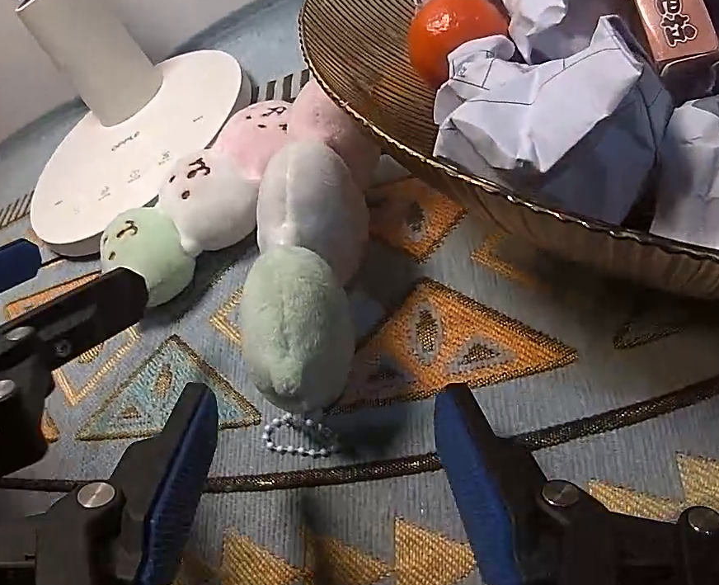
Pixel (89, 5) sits 225 mm from the camera.
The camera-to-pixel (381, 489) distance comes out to 138 mm.
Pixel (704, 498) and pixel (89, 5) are 348 mm apart.
